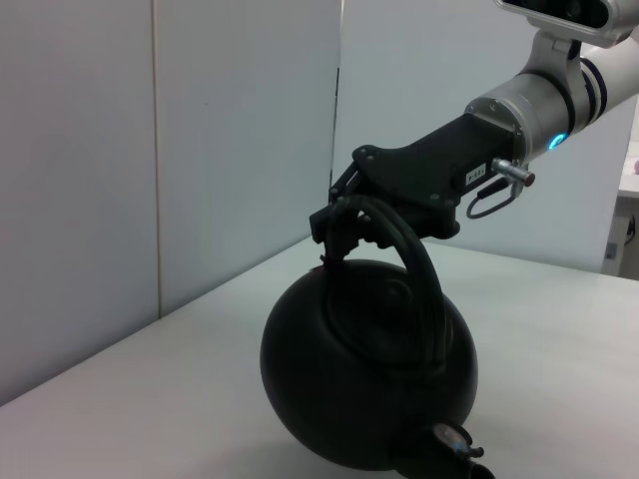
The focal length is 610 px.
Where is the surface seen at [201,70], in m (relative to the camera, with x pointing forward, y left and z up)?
(0.606, 0.111, 0.171)

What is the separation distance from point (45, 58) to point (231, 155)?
26.3 centimetres

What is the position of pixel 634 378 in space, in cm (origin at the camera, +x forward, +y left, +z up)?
(54.6, -28.6, -12.2)

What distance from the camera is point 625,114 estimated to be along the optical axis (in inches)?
30.30

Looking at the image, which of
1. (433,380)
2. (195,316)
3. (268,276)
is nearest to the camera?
(433,380)

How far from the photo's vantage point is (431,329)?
0.310 metres

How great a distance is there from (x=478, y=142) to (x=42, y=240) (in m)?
0.331

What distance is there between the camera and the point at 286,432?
1.465ft

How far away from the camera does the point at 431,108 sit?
86.1 centimetres

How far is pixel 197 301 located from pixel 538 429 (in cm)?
36.5

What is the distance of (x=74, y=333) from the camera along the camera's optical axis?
0.523 m

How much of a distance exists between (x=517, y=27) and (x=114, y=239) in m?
0.575

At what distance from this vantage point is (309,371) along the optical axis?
12.88 inches

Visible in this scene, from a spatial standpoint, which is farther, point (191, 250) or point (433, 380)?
point (191, 250)

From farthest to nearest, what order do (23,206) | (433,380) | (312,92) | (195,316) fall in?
1. (312,92)
2. (195,316)
3. (23,206)
4. (433,380)

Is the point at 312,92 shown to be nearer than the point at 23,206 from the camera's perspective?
No

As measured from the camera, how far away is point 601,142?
0.788m

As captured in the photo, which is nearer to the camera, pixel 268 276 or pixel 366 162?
pixel 366 162

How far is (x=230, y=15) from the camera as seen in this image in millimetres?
632

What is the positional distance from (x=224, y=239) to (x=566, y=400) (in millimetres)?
392

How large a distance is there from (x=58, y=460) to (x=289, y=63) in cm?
53.0

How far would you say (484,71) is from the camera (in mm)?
820

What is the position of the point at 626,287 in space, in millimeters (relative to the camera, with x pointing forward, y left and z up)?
(765, -391, -57)
